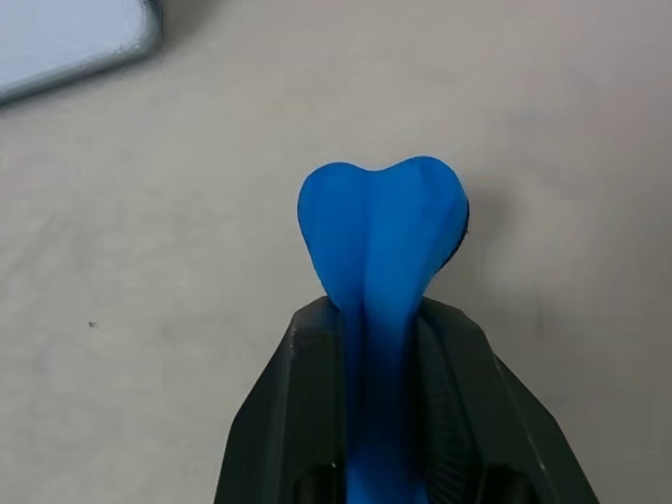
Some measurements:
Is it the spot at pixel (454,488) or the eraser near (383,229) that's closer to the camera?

spot at pixel (454,488)

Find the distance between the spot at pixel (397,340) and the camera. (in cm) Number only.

9

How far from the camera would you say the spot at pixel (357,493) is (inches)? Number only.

3

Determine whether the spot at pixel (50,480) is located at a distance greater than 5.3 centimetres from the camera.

yes

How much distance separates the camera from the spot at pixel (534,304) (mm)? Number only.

119

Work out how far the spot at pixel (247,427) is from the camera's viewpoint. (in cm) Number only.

6

